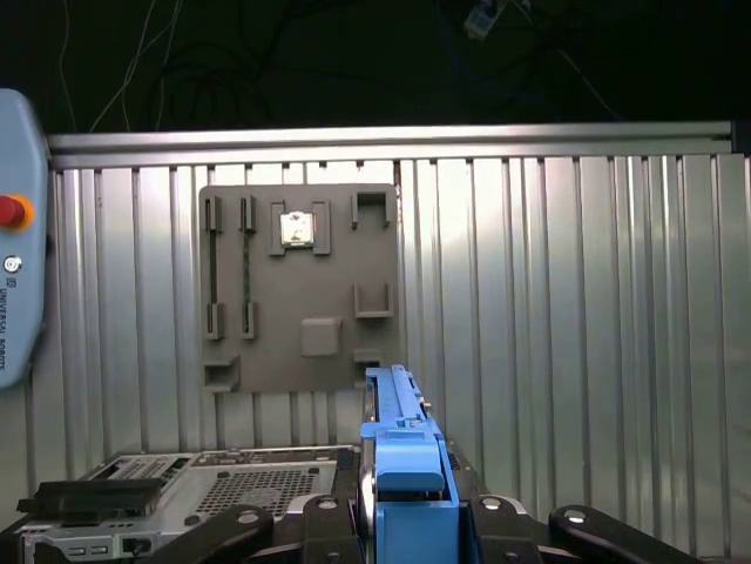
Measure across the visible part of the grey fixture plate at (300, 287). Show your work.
True size ≈ 21.6 cm
Edge pixels: (298, 185), (300, 391)
Size in the image = √((300 − 298)² + (391 − 185)²) = 206 px
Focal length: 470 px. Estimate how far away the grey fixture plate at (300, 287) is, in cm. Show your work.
Distance from the camera = focal length × true size ÷ size in the image = 470 × 21.6 ÷ 206 = 49.3 cm
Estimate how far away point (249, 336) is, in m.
0.462
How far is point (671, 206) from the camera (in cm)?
51.1
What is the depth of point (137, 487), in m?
0.351
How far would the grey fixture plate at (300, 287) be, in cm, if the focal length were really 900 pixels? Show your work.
Distance from the camera = focal length × true size ÷ size in the image = 900 × 21.6 ÷ 206 = 94.4 cm
